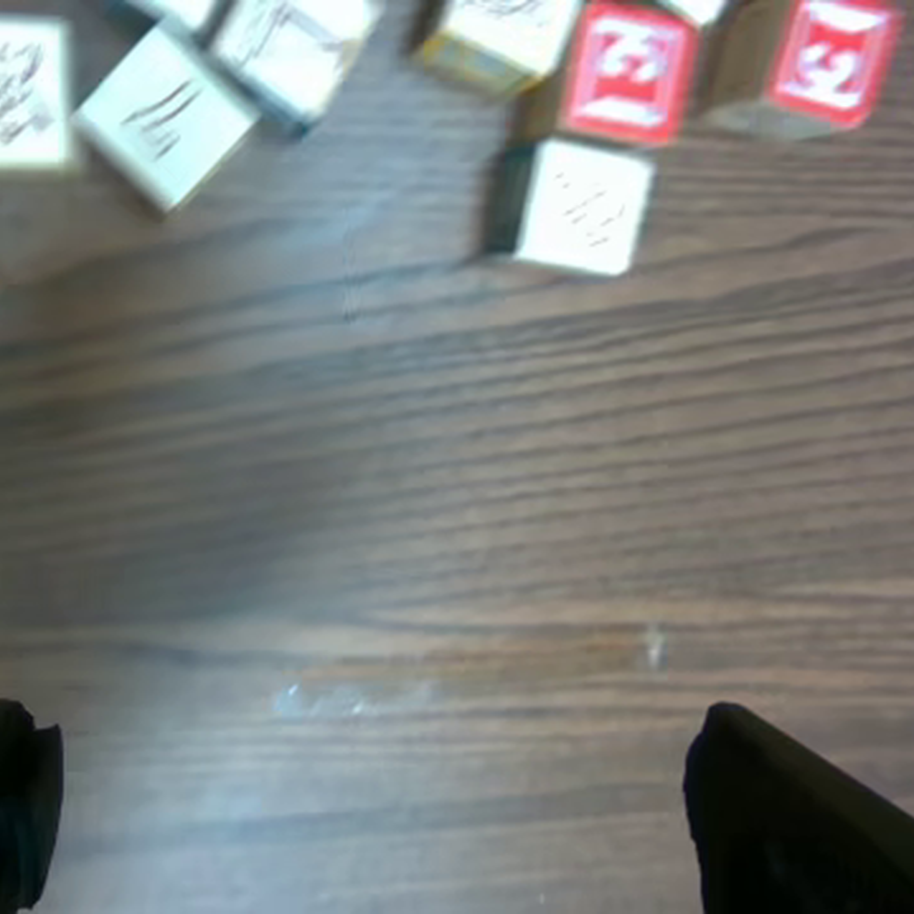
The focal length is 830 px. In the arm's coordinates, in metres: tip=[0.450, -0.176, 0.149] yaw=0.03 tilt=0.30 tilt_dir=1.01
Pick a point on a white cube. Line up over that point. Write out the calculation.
White cube: at (166, 118)
Going straight down, the gripper lands at: (254, 464)
Gap right in the picture ≈ -0.020 m
Gap up in the picture ≈ 0.090 m
Picture right, in the arm's axes = (cos(yaw), sin(yaw)) = (cos(0.03), sin(0.03)) = (1.000, 0.030)
Picture up, in the arm's axes = (-sin(yaw), cos(yaw)) = (-0.030, 1.000)
Move = gap right · picture right + gap up · picture up = -0.020 · (1.000, 0.030) + 0.090 · (-0.030, 1.000) = (-0.023, 0.089) m
New position = tip + move = (0.450, -0.176) + (-0.023, 0.089) = (0.427, -0.087) m
Length of the move = √((-0.023)² + 0.089²) = 0.092 m
Lined up before the move (within 0.02 m)? 0.092 ≥ 0.02, so no
